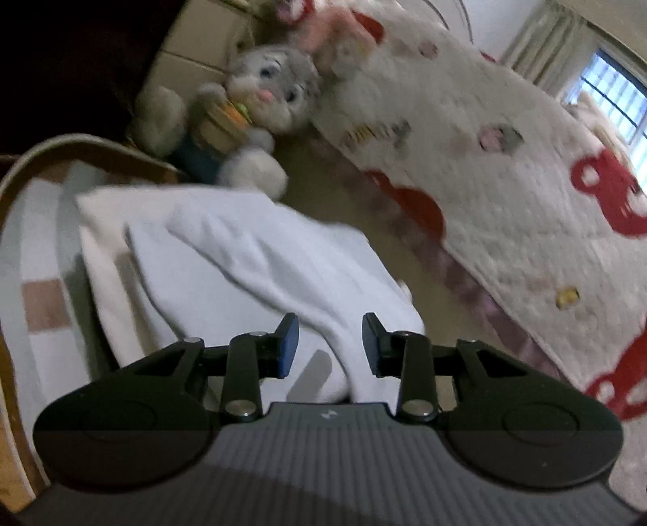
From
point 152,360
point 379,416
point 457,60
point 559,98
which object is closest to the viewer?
point 379,416

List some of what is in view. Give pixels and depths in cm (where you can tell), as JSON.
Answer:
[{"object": "white garment", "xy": [259, 266]}, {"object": "white quilt", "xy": [505, 170], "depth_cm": 42.4}]

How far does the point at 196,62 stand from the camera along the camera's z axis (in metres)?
0.504

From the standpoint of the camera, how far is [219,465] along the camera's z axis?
42mm

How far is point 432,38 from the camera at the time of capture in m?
0.503

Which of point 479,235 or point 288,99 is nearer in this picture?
point 479,235

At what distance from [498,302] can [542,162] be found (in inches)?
9.68

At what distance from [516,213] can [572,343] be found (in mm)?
237

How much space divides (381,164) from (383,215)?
9.6cm

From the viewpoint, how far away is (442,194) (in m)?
0.480

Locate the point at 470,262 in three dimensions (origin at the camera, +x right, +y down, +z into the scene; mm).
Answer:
(232, 15, 453)

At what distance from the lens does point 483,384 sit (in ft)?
0.215

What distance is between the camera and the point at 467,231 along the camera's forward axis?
457 millimetres

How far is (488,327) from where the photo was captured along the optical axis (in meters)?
0.436

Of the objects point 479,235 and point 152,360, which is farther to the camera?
point 479,235

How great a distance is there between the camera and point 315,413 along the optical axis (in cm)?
6.0

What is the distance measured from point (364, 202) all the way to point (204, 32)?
19.17 inches

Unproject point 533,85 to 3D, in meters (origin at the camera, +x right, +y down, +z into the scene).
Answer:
(0.391, -0.319, 0.409)
